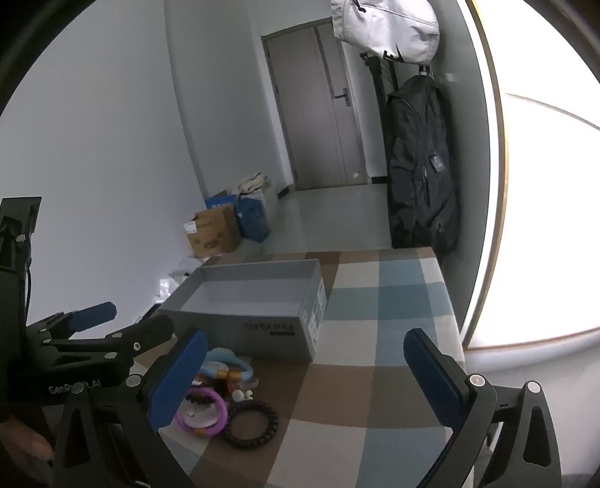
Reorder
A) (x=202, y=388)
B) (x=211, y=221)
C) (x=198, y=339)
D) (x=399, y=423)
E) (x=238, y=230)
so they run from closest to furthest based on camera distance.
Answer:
(x=198, y=339)
(x=399, y=423)
(x=202, y=388)
(x=211, y=221)
(x=238, y=230)

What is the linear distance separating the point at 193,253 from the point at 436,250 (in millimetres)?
1268

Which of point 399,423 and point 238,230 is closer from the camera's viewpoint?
point 399,423

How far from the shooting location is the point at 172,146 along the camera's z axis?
1.149 meters

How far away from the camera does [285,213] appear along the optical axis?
6.779 ft

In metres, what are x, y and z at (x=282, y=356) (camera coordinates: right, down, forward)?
(-0.018, 0.111, 0.214)

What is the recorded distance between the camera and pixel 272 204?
1.729 metres

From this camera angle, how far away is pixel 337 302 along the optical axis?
284 mm

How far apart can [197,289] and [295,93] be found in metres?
2.532

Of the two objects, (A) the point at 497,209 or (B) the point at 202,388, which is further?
(A) the point at 497,209

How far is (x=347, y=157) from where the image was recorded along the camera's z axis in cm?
237.1

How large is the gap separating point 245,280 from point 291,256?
0.444ft

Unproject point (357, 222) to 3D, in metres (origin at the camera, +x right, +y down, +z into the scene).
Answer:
(0.394, -0.147, 1.572)

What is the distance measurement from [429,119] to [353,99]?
6.859 ft

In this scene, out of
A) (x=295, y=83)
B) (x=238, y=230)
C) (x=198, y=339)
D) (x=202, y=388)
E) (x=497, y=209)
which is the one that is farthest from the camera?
(x=295, y=83)

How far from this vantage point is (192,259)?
120.2 centimetres

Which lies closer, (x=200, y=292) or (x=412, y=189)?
(x=200, y=292)

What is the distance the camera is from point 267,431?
0.142 metres

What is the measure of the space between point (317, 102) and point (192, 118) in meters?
1.412

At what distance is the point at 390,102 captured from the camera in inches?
18.28

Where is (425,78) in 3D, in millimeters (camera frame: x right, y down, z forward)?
(272, -373, 371)

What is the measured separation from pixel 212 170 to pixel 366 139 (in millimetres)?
1565

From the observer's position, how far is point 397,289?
277mm
